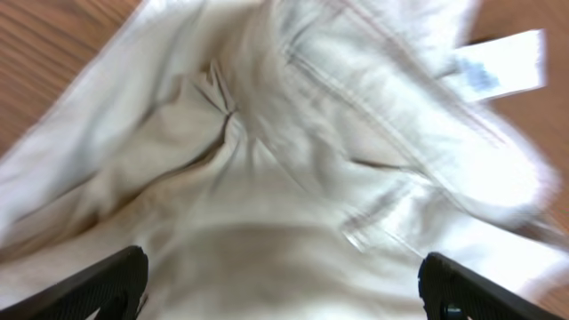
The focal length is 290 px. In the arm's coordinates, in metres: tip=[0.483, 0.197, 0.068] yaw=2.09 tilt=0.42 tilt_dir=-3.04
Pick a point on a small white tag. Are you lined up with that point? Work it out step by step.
Small white tag: pixel (507, 54)
Going straight down, the gripper lands at: (260, 208)
Gap right in the image ≈ 0.144 m
Gap up in the image ≈ 0.091 m
Image right, in the arm's axes = (cos(yaw), sin(yaw)) = (cos(2.09), sin(2.09)) = (-0.496, 0.868)
Image up, in the arm's axes = (-sin(yaw), cos(yaw)) = (-0.868, -0.496)
Move = gap right * image right + gap up * image up = 0.144 * (-0.496, 0.868) + 0.091 * (-0.868, -0.496) = (-0.150, 0.080) m
Goal = tip + move = (0.483, 0.197) + (-0.150, 0.080) = (0.333, 0.277) m
Distance to move = sqrt((-0.150)^2 + 0.080^2) = 0.170 m
Lined up (within 0.02 m)? 0.170 >= 0.02, so no
